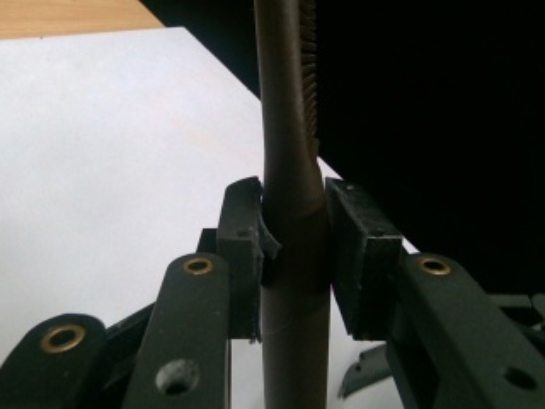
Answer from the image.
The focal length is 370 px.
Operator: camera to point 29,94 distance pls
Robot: ~11.2 inches
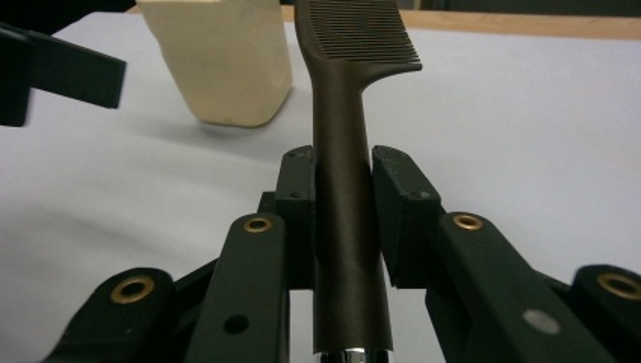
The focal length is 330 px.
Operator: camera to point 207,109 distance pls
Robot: ~10.9 inches
